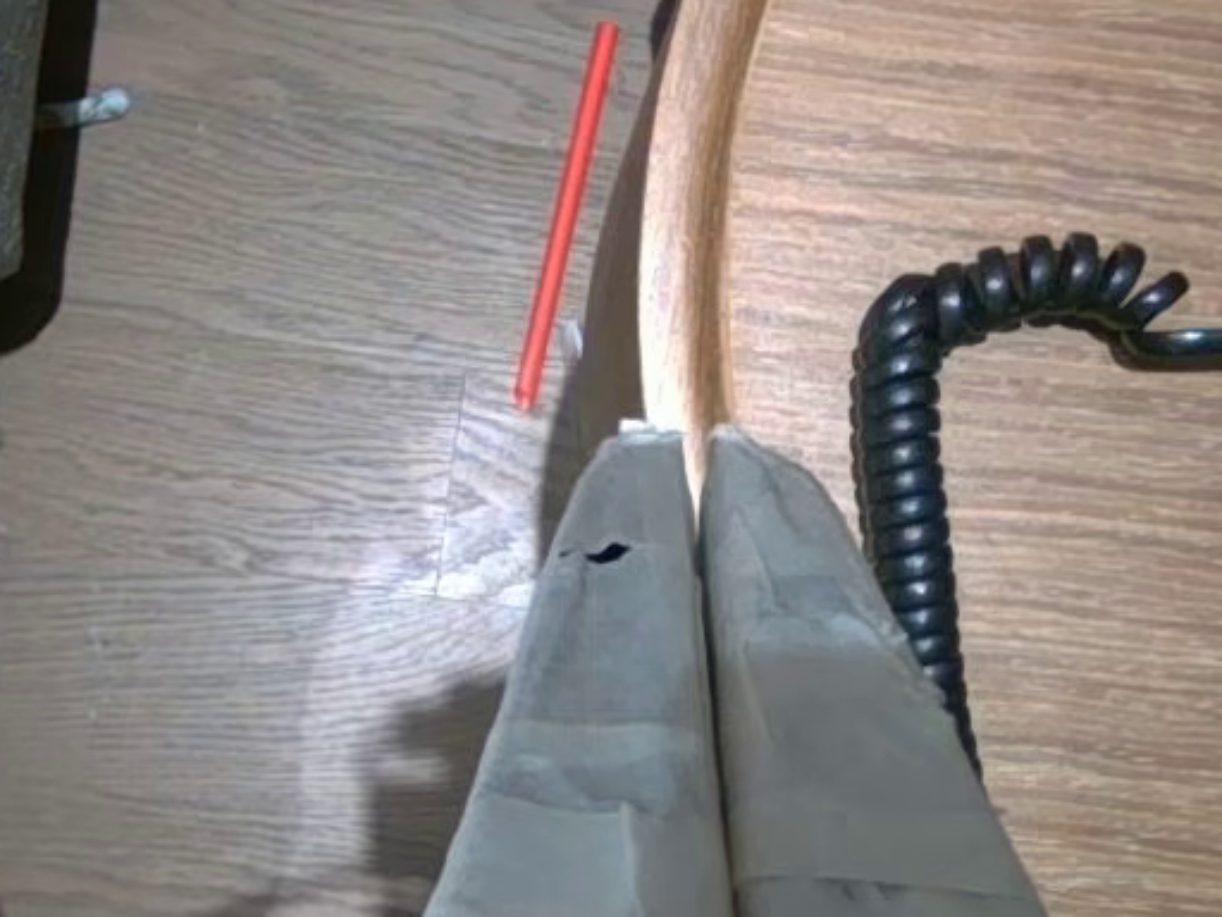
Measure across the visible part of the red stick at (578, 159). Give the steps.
Actual size ≈ 24.0 cm
Edge pixels: (521, 409), (610, 23)
Size in pixels = √((610 - 521)² + (409 - 23)²) = 396 px
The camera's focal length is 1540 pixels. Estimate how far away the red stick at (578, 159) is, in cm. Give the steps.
Distance = focal length × actual size / size in pixels = 1540 × 24.0 / 396 = 93.3 cm
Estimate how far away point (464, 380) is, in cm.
90.3
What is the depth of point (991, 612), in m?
0.295
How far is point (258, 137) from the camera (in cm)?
90.4
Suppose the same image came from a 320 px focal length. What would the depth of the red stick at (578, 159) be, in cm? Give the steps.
Distance = focal length × actual size / size in pixels = 320 × 24.0 / 396 = 19.4 cm
